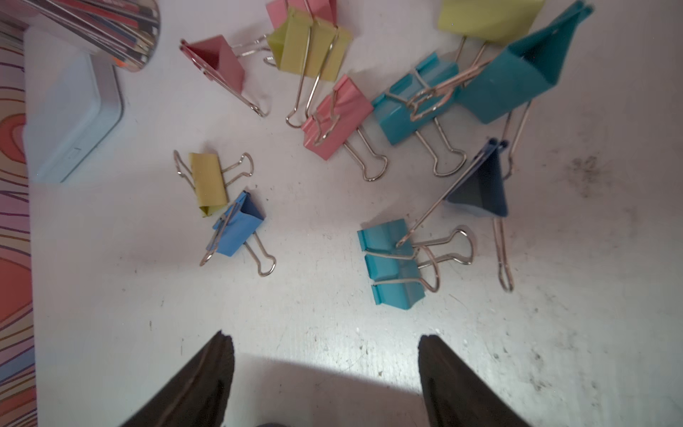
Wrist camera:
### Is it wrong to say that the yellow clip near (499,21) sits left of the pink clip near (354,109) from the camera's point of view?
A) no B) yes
B

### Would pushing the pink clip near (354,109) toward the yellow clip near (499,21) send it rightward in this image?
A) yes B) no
A

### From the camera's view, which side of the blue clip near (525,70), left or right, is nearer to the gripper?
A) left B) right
A

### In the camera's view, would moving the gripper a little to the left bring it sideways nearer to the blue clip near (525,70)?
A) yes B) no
B

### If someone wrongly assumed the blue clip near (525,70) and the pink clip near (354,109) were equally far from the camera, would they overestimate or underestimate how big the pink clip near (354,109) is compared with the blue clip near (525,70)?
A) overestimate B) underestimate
B

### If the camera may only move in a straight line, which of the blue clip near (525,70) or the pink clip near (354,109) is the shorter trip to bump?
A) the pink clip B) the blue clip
B

